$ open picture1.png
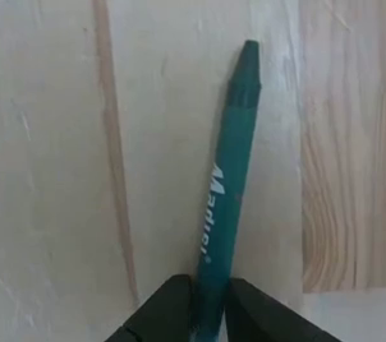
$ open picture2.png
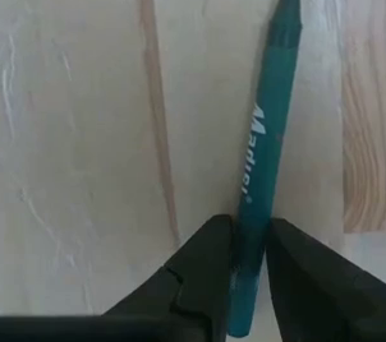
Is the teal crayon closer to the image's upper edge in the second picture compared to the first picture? yes
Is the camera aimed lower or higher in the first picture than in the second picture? higher
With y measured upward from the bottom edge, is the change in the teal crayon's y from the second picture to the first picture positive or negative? negative
